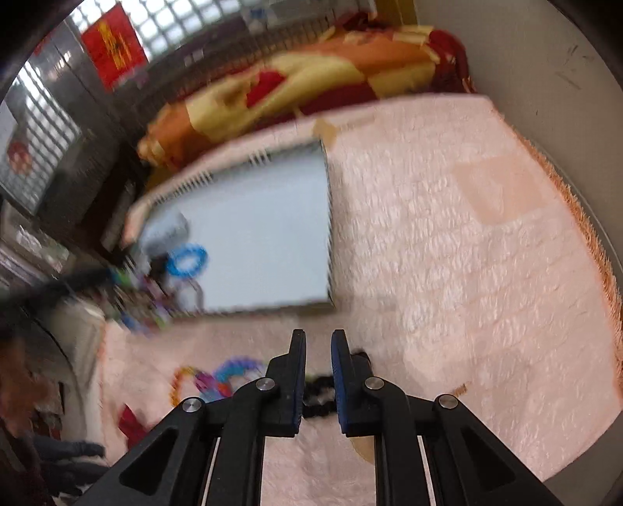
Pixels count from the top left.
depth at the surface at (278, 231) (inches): 10.8
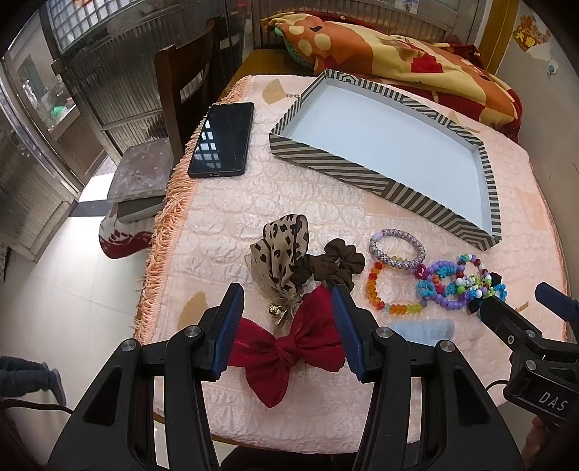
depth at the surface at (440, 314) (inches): 7.4
